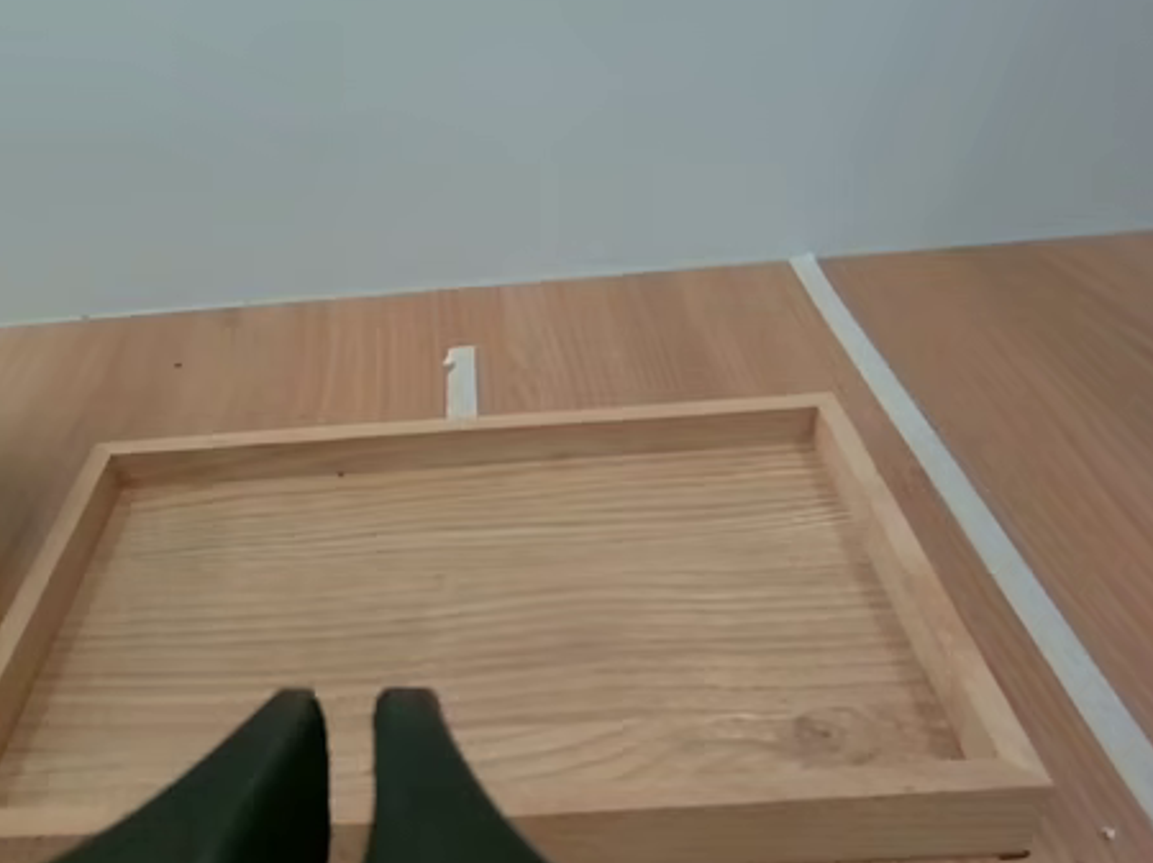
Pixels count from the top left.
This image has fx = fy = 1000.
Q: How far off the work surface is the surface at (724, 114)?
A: 2.9 inches.
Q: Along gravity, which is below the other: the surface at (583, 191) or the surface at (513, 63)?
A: The surface at (583, 191).
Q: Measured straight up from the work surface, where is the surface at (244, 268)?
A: 0.8 inches.
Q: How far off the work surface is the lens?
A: 8.4 inches.
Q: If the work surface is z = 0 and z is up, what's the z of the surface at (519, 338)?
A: 0.0 inches.
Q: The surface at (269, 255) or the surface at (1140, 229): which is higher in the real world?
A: The surface at (269, 255).
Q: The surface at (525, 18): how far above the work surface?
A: 4.7 inches.
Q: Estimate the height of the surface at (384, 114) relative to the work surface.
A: 3.4 inches.
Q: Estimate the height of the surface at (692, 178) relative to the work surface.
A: 1.8 inches.
